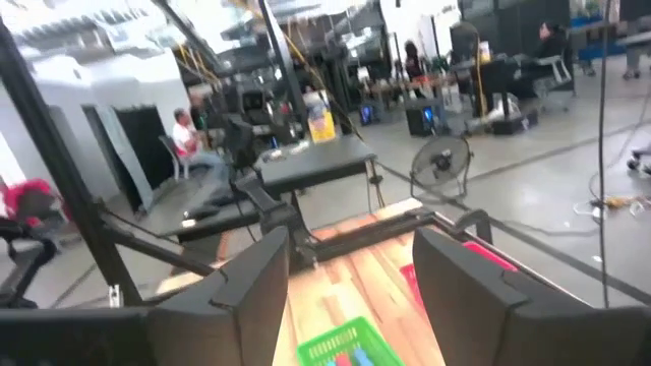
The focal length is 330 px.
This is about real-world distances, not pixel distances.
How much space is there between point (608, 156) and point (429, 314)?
12.566ft

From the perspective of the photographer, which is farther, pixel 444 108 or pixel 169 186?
pixel 169 186

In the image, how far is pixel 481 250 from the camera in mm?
580

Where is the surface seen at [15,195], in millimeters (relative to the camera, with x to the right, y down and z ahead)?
(-4150, 143, 4409)

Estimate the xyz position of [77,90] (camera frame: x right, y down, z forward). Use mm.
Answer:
(-3781, -1458, 5035)

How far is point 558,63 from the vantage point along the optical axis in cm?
438.3

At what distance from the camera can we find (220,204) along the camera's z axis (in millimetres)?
1180

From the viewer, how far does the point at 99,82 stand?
5.082m

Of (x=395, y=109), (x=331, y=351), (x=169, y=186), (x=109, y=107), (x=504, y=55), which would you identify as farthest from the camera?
(x=395, y=109)

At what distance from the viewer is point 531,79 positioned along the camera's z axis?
446.4 cm

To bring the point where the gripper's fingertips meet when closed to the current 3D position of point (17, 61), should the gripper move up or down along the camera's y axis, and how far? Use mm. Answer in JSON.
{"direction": "up", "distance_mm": 238}

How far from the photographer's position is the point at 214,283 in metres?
0.067

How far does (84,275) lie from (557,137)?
5.393 metres

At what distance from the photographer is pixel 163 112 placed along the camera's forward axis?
17.664ft

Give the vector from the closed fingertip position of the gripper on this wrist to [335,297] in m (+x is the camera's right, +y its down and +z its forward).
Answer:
(0.015, 0.202, 0.537)

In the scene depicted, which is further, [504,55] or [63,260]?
[504,55]

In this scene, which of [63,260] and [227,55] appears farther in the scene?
[227,55]

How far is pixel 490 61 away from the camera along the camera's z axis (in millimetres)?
4283

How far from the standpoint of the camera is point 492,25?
4.314 meters

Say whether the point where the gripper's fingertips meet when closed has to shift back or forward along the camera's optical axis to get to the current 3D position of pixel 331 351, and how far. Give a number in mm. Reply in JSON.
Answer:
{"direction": "forward", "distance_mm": 371}

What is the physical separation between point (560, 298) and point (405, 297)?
0.573 metres

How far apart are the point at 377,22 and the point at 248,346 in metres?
6.600

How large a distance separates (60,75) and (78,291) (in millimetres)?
3641

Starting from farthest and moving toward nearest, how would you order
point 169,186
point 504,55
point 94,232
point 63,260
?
point 169,186
point 504,55
point 63,260
point 94,232

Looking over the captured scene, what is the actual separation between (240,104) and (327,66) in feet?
2.520

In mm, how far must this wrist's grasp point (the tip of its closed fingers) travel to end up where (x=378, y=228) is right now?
760

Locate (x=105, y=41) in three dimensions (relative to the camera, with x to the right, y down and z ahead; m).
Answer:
(-3.290, -2.185, 4.936)
